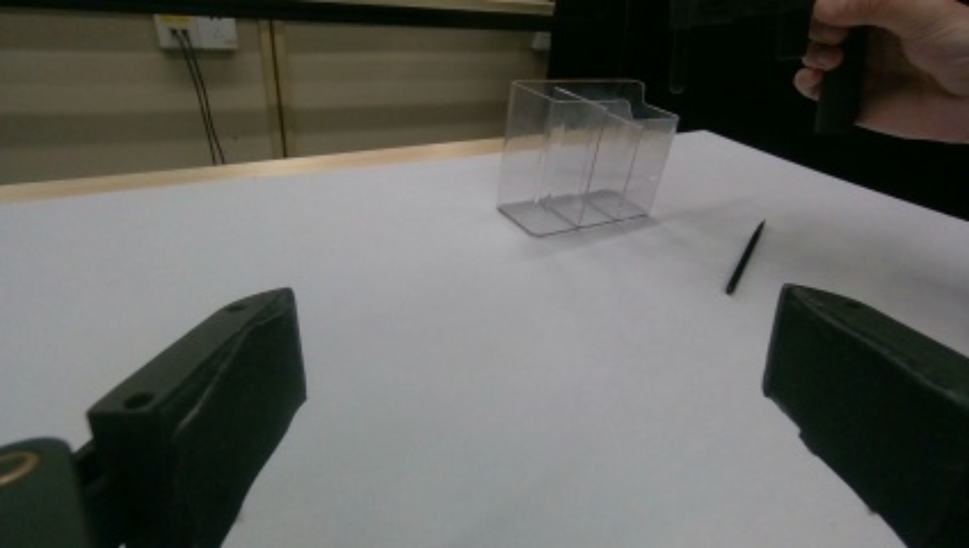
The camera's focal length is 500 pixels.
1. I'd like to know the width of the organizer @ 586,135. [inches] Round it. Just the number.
5
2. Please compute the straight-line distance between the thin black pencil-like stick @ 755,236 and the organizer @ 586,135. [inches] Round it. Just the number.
7
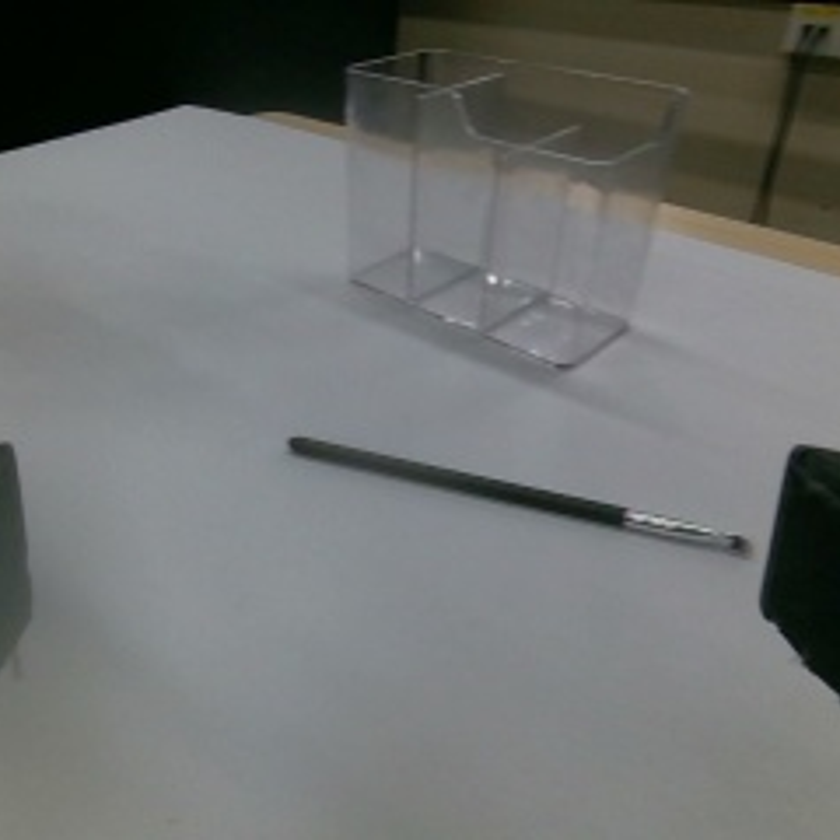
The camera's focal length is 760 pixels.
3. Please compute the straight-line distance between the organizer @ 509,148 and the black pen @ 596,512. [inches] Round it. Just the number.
5
